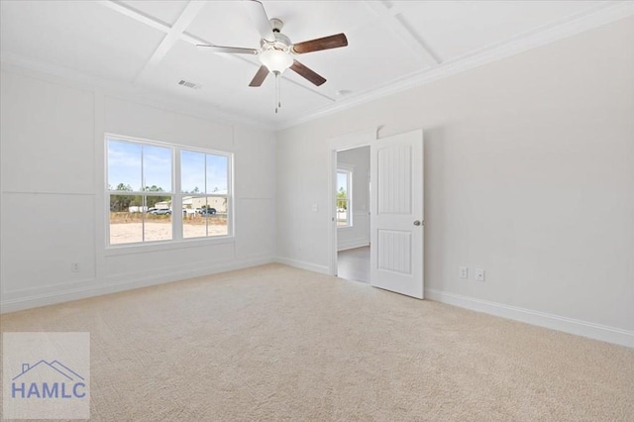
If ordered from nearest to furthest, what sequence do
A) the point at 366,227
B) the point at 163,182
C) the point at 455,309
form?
the point at 455,309 → the point at 163,182 → the point at 366,227

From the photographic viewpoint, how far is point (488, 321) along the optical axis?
9.20 feet

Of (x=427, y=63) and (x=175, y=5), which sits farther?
(x=427, y=63)

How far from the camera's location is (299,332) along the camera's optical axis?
2578mm

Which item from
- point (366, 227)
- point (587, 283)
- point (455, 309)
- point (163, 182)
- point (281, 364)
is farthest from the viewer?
point (366, 227)

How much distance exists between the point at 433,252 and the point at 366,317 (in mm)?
1229

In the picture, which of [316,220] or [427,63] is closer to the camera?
[427,63]

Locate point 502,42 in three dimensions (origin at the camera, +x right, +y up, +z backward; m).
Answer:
(1.85, 1.68, -2.77)

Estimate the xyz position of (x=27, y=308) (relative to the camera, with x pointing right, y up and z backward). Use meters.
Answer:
(-3.27, -1.10, -3.13)

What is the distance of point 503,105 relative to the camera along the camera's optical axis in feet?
9.54

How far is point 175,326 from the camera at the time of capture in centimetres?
270

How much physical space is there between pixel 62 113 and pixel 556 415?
5320 millimetres

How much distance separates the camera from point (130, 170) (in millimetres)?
4043

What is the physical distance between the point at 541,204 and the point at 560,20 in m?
1.64

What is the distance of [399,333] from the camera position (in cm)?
255

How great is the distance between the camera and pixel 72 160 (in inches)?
136

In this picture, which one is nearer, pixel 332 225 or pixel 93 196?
pixel 93 196

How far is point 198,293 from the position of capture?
370cm

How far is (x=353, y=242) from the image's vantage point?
7879 mm

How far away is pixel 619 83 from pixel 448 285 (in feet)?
7.89

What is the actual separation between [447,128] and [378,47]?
4.08ft

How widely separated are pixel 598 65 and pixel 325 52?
247 cm

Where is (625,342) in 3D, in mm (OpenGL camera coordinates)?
(2555, -1087, -2299)
